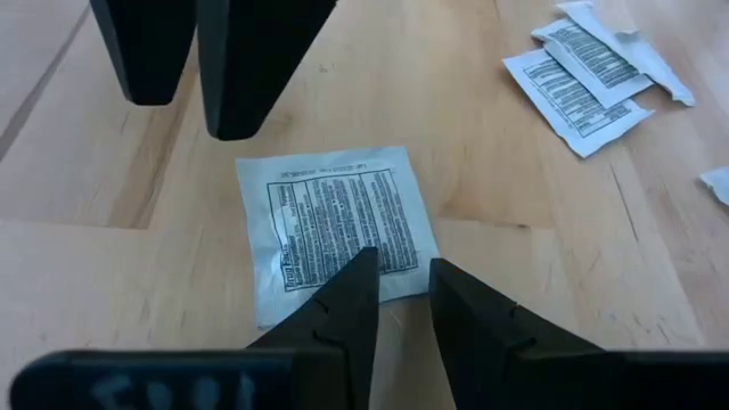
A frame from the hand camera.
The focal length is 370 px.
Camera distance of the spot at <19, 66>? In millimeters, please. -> About 120 millimeters
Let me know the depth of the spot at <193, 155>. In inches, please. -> About 4.6 inches
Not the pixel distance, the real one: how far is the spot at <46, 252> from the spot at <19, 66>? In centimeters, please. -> About 6.9 centimeters
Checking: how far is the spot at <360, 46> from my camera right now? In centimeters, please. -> About 15.5 centimeters
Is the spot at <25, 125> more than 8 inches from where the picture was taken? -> Nope
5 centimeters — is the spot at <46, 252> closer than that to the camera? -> Nope
